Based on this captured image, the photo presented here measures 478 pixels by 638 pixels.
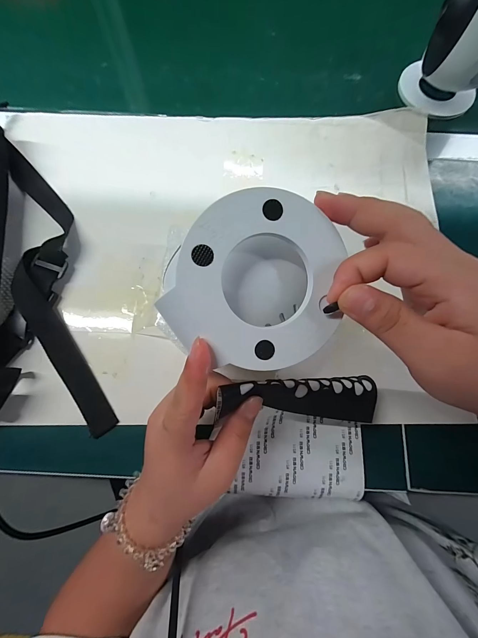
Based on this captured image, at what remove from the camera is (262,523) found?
0.29 metres

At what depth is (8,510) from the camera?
29.5 cm

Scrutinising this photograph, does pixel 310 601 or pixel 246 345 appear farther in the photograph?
pixel 310 601

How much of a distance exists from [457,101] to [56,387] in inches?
21.98

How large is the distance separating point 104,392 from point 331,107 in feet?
1.40

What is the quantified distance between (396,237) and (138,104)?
878 millimetres

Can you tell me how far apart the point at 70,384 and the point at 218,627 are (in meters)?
0.21

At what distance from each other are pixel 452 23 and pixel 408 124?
0.08 meters

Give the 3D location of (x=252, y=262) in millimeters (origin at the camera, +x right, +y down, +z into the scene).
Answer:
(7, -32, 151)

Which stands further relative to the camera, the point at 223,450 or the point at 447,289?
the point at 223,450

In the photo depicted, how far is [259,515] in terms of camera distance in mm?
299

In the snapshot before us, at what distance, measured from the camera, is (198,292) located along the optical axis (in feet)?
0.45

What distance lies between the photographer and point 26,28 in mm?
560

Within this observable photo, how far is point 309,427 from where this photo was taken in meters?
0.24

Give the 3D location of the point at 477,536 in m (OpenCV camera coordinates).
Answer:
(0.265, 0.241, 0.301)

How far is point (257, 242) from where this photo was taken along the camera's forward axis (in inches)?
5.79

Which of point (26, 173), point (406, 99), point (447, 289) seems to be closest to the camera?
point (447, 289)

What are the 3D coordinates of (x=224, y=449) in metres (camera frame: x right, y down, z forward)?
(-0.009, 0.083, 0.173)

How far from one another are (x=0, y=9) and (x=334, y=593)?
1013mm

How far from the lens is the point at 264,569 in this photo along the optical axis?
20.4cm

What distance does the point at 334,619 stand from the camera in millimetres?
173

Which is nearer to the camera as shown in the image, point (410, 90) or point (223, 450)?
point (223, 450)

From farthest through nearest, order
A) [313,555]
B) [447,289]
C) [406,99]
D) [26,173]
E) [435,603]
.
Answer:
[406,99]
[26,173]
[313,555]
[435,603]
[447,289]
